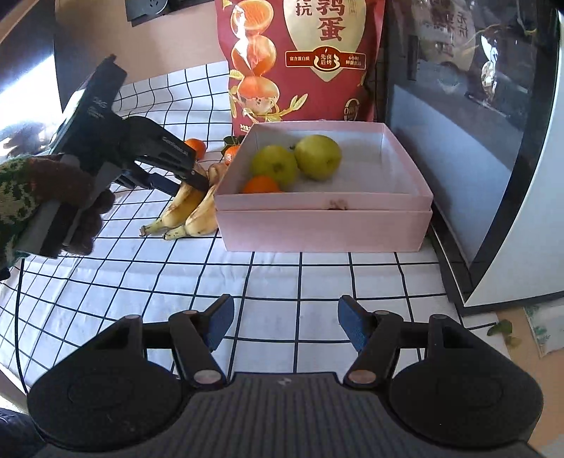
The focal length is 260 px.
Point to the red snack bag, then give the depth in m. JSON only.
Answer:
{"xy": [300, 60], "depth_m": 0.319}

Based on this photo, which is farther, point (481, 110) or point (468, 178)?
point (468, 178)

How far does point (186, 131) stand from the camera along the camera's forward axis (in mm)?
459

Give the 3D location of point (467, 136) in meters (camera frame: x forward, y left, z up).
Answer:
(0.169, -0.151, 0.085)

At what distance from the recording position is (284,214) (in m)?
0.23

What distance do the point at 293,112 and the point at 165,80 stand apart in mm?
309

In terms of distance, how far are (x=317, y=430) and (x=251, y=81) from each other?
43.4cm

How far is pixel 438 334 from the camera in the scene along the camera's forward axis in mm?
69

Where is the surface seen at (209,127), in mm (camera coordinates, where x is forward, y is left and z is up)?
(465, 148, 217)

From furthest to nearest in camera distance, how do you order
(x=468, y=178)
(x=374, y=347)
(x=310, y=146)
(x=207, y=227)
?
(x=310, y=146) > (x=207, y=227) > (x=468, y=178) > (x=374, y=347)

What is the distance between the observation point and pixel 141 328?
72mm

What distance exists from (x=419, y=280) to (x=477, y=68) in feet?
0.65

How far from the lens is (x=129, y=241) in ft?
0.95

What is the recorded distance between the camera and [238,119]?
433 millimetres

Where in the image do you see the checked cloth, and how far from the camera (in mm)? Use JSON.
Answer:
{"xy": [300, 282], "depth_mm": 230}

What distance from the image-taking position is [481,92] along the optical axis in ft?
0.46

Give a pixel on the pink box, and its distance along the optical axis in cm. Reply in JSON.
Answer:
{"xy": [323, 218], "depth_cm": 22.7}

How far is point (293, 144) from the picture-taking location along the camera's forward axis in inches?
14.44

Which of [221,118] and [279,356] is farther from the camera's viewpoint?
[221,118]

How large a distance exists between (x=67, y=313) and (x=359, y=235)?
1.053 ft
